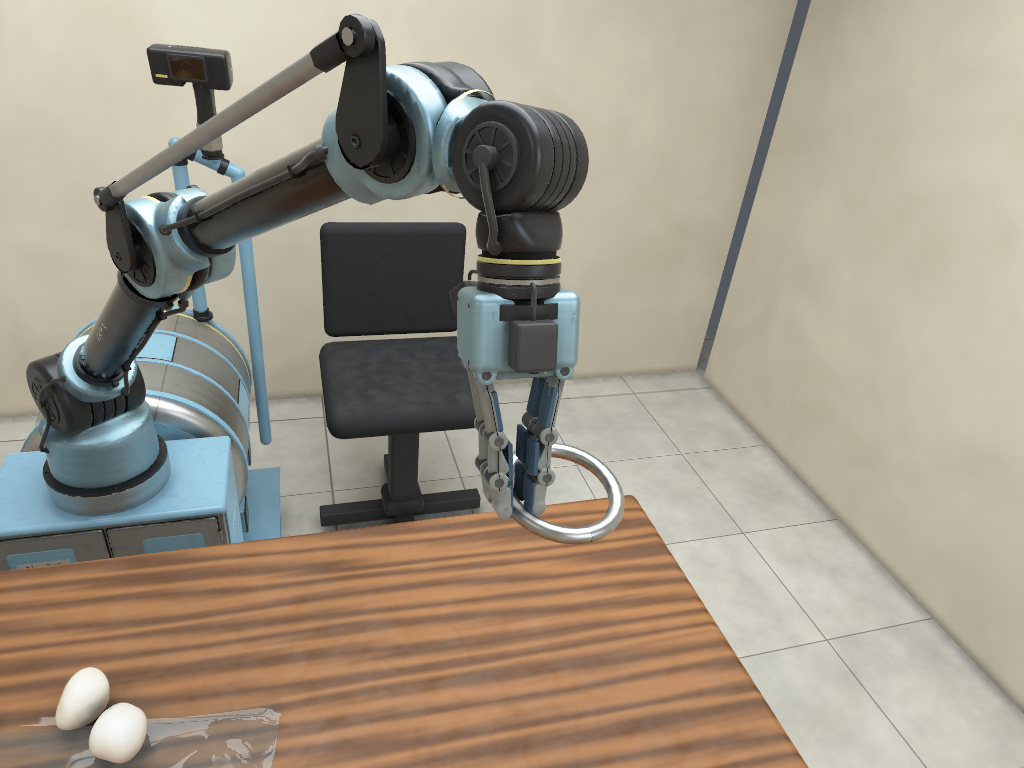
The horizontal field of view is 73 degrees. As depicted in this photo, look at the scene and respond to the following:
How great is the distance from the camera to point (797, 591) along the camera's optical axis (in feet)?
6.75

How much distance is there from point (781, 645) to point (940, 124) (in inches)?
58.13

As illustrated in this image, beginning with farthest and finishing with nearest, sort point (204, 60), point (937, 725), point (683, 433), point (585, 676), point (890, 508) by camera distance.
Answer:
point (683, 433) → point (890, 508) → point (937, 725) → point (204, 60) → point (585, 676)

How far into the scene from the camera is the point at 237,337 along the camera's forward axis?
245.5 cm

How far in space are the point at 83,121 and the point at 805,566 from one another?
2.50 metres

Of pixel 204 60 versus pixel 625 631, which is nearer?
pixel 625 631

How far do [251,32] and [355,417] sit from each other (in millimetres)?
1174

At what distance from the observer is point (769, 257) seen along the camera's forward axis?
260.7 cm

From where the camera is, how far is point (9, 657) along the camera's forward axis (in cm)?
82.9

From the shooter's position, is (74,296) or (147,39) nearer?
(147,39)

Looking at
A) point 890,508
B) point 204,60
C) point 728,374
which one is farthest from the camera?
point 728,374

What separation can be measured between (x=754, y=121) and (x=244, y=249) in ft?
6.22

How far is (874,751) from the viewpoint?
5.400 ft

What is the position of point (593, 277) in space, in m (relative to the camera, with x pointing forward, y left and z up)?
(2.735, -0.320, 0.418)

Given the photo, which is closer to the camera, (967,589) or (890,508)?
(967,589)

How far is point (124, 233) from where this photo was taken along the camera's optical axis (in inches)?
30.03

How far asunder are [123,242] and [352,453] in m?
1.68

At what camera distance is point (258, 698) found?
817 millimetres

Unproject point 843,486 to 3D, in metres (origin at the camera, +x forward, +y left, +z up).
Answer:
(2.322, -1.104, -0.341)

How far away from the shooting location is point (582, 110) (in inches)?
93.35

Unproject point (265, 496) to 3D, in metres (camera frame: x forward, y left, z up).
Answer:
(1.947, 0.688, -0.314)

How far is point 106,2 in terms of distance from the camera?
185.7 centimetres

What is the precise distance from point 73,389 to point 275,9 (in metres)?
1.39
